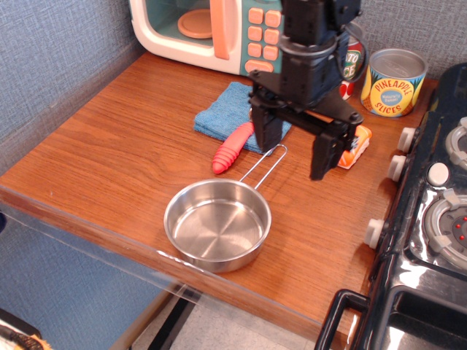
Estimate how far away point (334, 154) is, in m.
0.335
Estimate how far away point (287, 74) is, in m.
0.319
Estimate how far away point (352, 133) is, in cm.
32.1
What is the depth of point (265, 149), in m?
0.386
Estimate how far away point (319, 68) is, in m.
0.307
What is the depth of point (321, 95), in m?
0.329
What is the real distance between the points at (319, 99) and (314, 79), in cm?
2.5
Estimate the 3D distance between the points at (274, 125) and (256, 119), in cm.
2.1
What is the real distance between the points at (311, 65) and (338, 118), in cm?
4.3
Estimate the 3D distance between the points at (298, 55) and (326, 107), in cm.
4.9
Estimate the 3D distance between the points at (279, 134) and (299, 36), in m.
0.114
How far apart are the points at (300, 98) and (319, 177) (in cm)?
6.9
